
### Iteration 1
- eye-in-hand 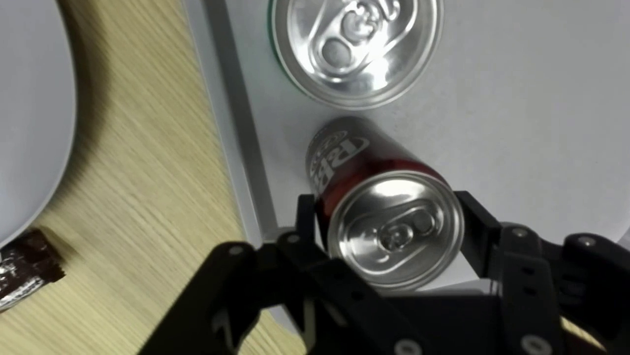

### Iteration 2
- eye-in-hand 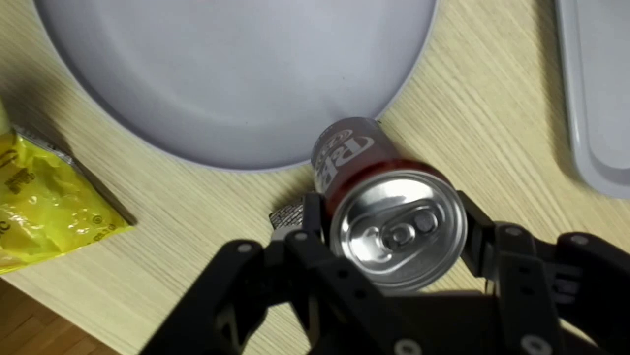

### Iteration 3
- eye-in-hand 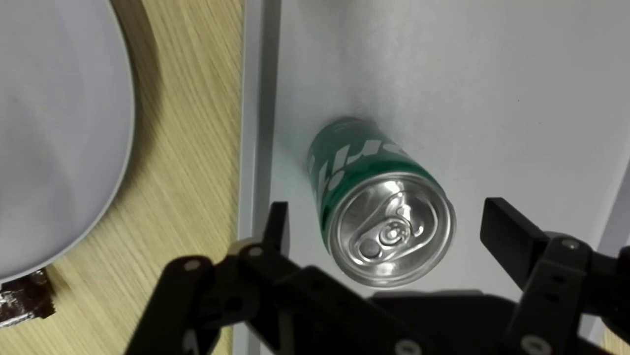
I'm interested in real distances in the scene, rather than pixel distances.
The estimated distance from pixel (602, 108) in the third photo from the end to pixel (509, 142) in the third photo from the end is 0.064 meters.
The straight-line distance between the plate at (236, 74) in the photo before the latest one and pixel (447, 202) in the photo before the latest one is 0.184 meters.
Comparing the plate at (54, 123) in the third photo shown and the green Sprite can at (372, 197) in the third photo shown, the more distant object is the plate.
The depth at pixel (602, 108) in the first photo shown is 0.241 meters.
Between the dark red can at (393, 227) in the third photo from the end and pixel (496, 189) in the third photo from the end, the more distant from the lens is pixel (496, 189) in the third photo from the end.
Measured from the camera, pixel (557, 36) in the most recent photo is 0.237 meters away.
